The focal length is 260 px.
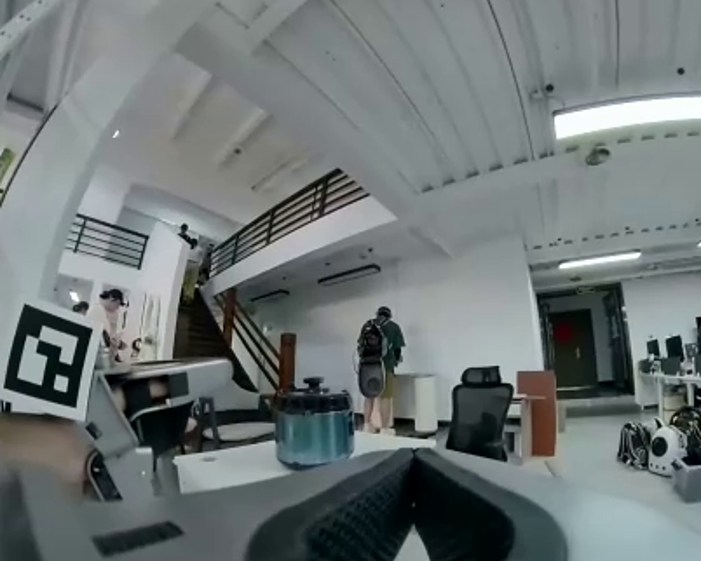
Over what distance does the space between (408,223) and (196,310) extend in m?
4.593

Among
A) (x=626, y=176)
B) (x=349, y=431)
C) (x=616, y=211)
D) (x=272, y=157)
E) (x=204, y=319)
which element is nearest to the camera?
(x=349, y=431)

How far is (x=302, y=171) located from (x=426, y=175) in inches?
204.03

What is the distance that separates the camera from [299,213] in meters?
4.351

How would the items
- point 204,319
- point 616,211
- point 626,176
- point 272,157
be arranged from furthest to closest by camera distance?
1. point 272,157
2. point 204,319
3. point 616,211
4. point 626,176

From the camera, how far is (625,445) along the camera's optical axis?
1257 millimetres

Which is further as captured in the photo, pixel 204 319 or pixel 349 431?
pixel 204 319

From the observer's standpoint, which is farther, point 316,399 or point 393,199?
point 393,199

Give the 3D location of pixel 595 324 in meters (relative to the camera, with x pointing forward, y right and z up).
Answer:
(3.733, 4.786, -0.730)

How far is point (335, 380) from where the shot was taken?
4.347 m

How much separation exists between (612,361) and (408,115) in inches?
214.17

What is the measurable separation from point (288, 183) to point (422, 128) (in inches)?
230.26

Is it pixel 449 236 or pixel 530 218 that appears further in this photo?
pixel 449 236

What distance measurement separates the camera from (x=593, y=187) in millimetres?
2027

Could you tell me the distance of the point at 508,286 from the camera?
293.2 cm

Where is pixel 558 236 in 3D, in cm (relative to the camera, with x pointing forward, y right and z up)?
(300.2, 287.3, 74.5)

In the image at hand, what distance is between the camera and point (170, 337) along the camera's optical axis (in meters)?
2.431

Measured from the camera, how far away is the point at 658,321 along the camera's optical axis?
2614 mm

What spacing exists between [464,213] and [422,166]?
3.091 ft

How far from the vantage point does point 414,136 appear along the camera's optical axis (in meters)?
2.018

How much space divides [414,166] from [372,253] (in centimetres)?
187.6

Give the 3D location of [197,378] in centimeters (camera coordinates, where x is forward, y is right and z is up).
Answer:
(20.1, -12.8, -7.5)

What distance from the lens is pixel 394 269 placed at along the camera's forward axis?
4.152 metres
